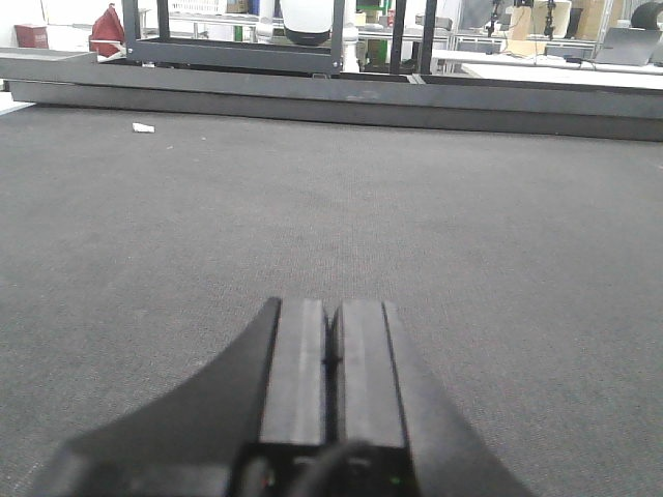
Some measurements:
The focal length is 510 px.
### How far away does the small white scrap at (143, 128) sit from the point where this was shot, in mm? Leave out the unit.
836

### Determine the additional camera distance of the spot at pixel (119, 79) over the spot at pixel (105, 267). Give it in mm. Leave out the unit.
519

### What's the distance from my viewpoint to the spot at pixel (637, 329), in mm? Leave out the unit.
378

### How far does the camera sit from the spot at pixel (452, 470), in mm? Leave out the unit.
67

### camera to the spot at pixel (500, 114) distance pls
Give it in mm. Leave out the unit.
933

### For this image, is the spot at pixel (425, 442) less than 54 mm away from the camera? Answer yes or no.
No.

### Report the depth value at the spot at pixel (97, 228). Give it in mm. Leave out the unit.
490

### what's the real distance the small white scrap at (143, 128) to the spot at pixel (105, 267)
Give it in mm. Leave out the unit.
470

